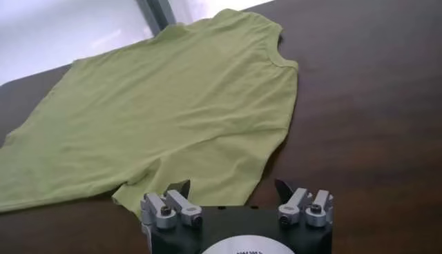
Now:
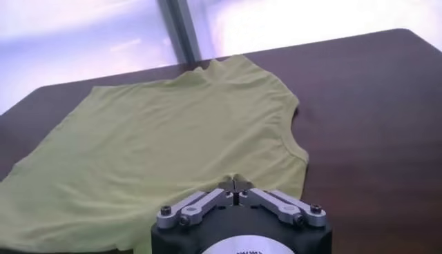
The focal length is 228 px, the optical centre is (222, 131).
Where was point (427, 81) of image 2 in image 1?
out of view
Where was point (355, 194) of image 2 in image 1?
[362, 98]
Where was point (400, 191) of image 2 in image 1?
[411, 87]
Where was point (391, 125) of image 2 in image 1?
[394, 28]
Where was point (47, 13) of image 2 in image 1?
out of view
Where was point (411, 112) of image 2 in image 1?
[417, 11]
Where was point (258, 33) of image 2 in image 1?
out of view
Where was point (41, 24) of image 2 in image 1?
out of view
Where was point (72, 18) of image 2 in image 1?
out of view
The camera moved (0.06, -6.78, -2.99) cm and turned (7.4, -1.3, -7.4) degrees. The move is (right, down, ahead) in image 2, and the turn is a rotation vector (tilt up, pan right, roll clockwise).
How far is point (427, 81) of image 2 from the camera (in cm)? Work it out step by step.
Match in image 1: out of view, so can't triangulate
Depth ≈ 45.1 cm
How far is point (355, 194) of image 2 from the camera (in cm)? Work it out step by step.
Match in image 1: (362, 98)
Lens distortion: small
With the camera's turn undone = (362, 98) rotated by (-7.4, 1.3, 7.4) degrees = (370, 146)
Disparity in y = 146 - 194 = -48 px
Pixels from centre = 146 - 131 = 15 px
Depth = (focal length × move down - pixels from centre × move ahead) / disparity = (228 × (-6.78) - 15 × (-2.99)) / (-48) = (-1545.84 - (-44.85)) / (-48) = -1500.99 / (-48) = 31.3 cm
